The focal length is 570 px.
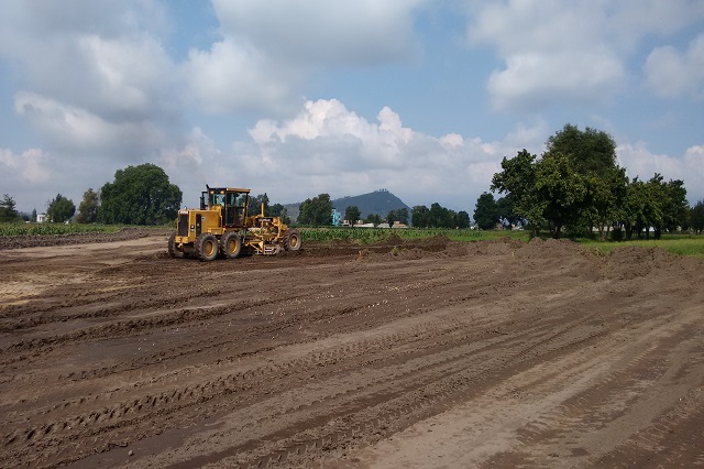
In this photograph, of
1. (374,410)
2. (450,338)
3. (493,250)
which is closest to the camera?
(374,410)

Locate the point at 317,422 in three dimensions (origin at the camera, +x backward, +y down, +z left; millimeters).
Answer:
(-5645, 1853, 342)

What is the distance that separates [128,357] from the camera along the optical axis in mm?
8156

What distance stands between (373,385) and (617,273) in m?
15.4

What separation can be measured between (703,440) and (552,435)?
1.39 m

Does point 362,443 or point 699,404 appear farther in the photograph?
point 699,404

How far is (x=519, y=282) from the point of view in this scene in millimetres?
17094

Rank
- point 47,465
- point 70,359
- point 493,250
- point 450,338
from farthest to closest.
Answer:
1. point 493,250
2. point 450,338
3. point 70,359
4. point 47,465

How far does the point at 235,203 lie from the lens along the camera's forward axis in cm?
2458

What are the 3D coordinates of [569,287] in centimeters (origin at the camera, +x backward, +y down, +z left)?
(-1625, 152, -618)

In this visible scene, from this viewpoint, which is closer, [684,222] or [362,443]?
[362,443]

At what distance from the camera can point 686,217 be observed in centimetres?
7144

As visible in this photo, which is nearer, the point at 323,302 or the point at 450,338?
the point at 450,338

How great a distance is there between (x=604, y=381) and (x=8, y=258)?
26546mm

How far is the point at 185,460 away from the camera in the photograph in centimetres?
475

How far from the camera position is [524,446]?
517 cm

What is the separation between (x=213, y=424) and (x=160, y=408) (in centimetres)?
79

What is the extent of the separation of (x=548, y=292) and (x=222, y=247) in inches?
522

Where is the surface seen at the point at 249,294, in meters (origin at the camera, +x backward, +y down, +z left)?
(-14.19, 1.49, 2.55)

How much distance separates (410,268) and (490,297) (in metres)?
7.57

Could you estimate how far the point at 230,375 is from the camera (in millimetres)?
7207

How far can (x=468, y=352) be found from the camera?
337 inches

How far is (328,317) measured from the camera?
444 inches
